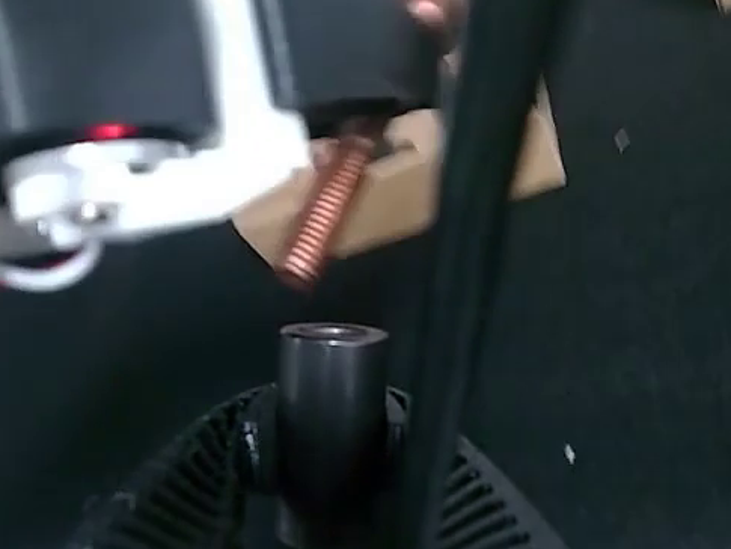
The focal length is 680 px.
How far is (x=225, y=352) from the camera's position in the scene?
351 mm

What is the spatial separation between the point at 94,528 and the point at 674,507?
173 millimetres

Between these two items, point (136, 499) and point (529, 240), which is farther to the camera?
point (529, 240)

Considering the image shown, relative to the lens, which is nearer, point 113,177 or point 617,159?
point 113,177

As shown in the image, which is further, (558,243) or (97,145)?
(558,243)

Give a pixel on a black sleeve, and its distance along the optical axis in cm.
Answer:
(330, 376), 10.9 cm

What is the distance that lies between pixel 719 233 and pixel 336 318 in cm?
16.4

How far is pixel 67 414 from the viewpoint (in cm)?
38.7

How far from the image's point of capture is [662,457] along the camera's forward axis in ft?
0.687

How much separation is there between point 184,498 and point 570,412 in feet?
0.558

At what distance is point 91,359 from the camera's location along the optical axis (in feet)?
1.347

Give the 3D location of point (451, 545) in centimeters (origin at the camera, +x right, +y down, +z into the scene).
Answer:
(1.1, 3.5, 8.7)

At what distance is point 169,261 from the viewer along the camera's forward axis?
43.4 cm

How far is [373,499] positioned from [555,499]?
0.124 metres

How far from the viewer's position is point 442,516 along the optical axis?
0.091m

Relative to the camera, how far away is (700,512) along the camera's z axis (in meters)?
0.194

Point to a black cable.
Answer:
[475, 216]

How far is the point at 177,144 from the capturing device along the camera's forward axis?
0.092 meters

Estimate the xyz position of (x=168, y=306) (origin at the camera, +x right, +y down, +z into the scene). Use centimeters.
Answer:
(-11.7, 1.9, 40.3)
